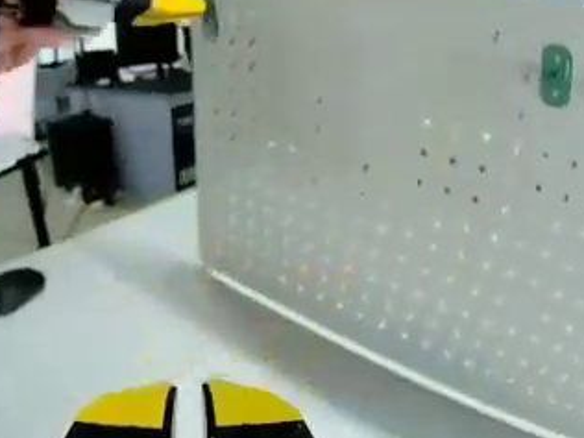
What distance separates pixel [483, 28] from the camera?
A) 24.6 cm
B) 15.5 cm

A

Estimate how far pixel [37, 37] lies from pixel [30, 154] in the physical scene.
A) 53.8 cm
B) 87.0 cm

A

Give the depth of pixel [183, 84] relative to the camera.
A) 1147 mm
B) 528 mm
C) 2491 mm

C

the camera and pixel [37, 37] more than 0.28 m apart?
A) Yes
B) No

B

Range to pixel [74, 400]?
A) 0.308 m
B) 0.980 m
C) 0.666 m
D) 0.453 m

A

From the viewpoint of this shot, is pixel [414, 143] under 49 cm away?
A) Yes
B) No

A

